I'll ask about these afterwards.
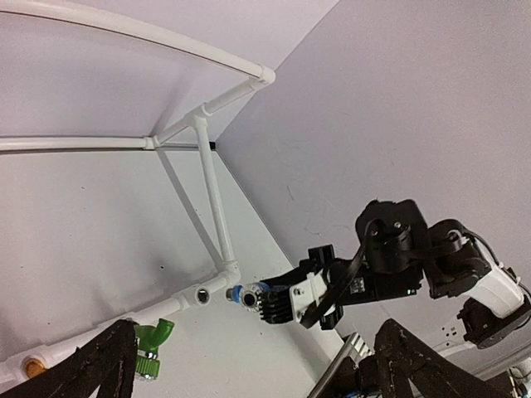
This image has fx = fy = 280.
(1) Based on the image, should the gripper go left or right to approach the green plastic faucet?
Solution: left
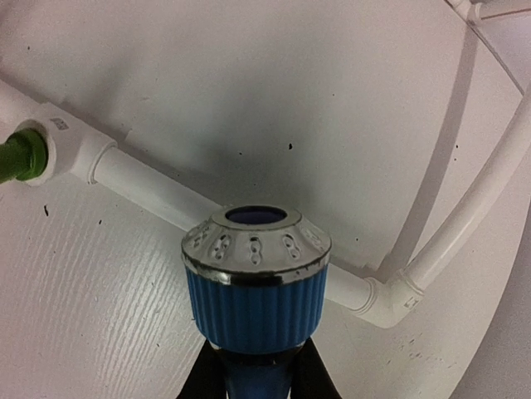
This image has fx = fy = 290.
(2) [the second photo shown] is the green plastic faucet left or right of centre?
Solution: left
